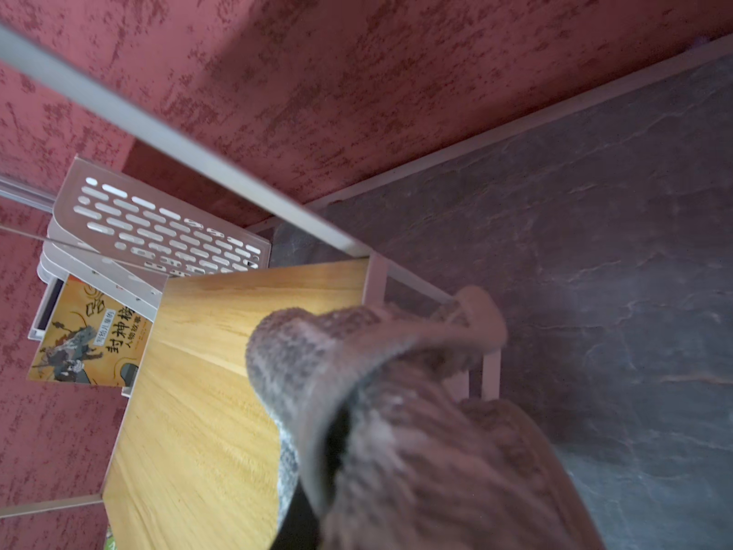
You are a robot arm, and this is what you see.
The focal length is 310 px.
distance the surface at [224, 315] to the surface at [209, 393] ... 1.8 inches
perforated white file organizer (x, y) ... [169, 228]
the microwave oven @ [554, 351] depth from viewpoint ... no microwave oven in this image
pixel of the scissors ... not in frame
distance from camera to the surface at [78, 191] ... 12.6 inches
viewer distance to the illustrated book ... 17.8 inches
